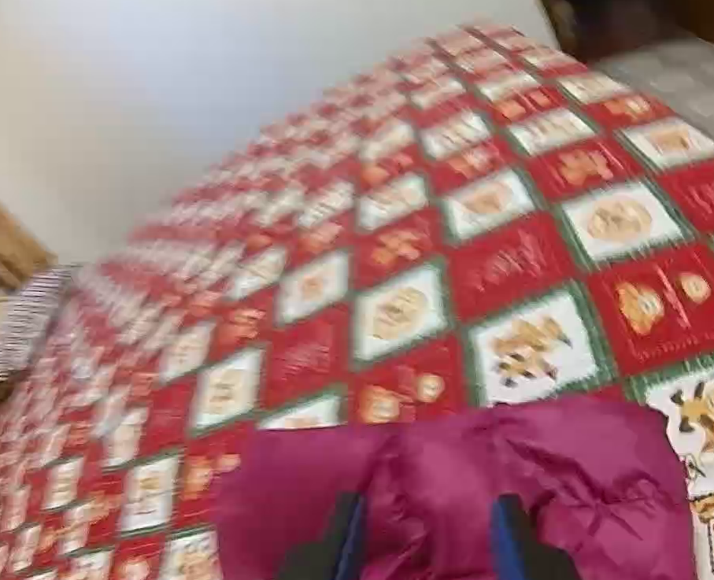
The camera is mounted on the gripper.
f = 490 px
Say how far the spot at pixel 114,74 is from the spot at pixel 183,378.
[A] 2.9 ft
[B] 14.0 ft
[C] 6.4 ft
[D] 30.5 ft
=> [C]
Is the gap between the camera and the spot at pixel 211,97 smaller than 3 ft?
[A] No
[B] Yes
=> [A]
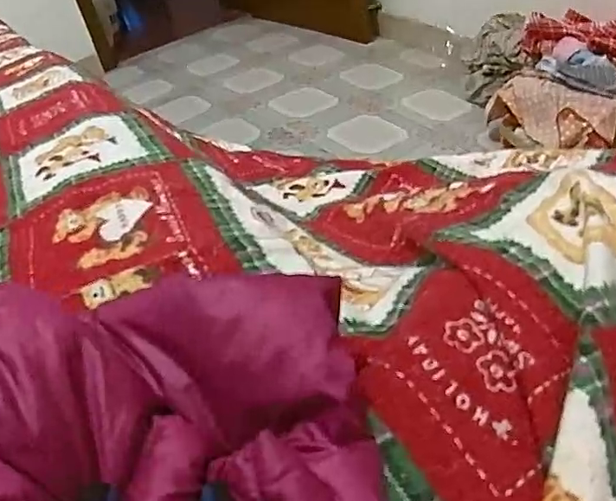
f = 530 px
Say how far the spot at pixel 438,131 is from the spot at pixel 276,49.
[A] 4.9 ft
[B] 3.0 ft
=> [B]
Is the gap between the camera and the spot at pixel 182,151 smaller than 1.3 ft?
[A] Yes
[B] No
=> [A]
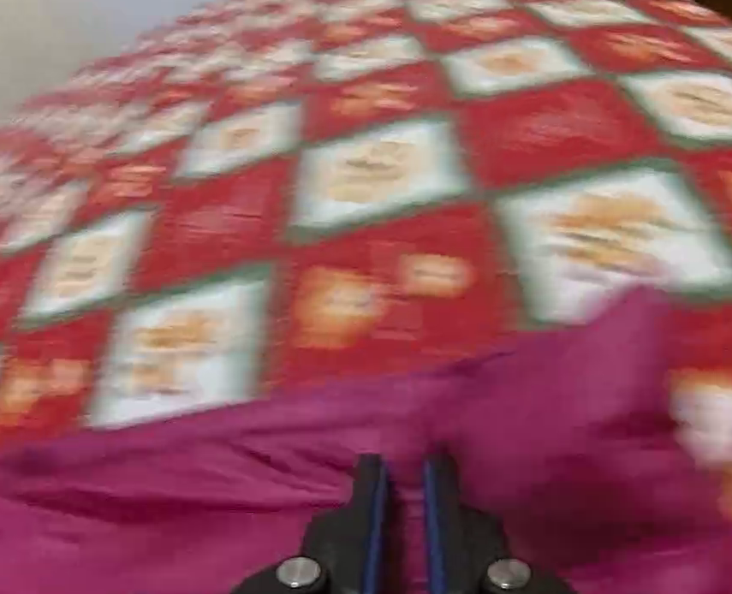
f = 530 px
Say how far the spot at pixel 48,235 is from the spot at pixel 432,400.
[A] 2.3 ft
[B] 1.2 ft
=> [B]
Is the gap between the camera and the spot at pixel 48,235 smaller than 3 ft?
[A] No
[B] Yes
=> [B]
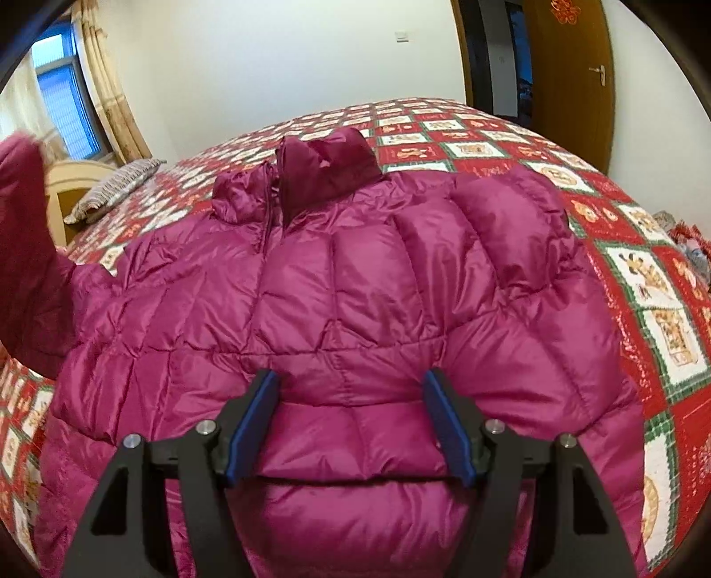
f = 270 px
Say how far the spot at pixel 430,150 is from the spot at pixel 249,244.
[A] 1.0 ft
[B] 5.1 ft
[C] 1.7 ft
[D] 3.0 ft
=> [A]
Is the gap between the camera and the spot at pixel 430,150 smaller than 0.5 ft?
[A] Yes
[B] No
=> [B]
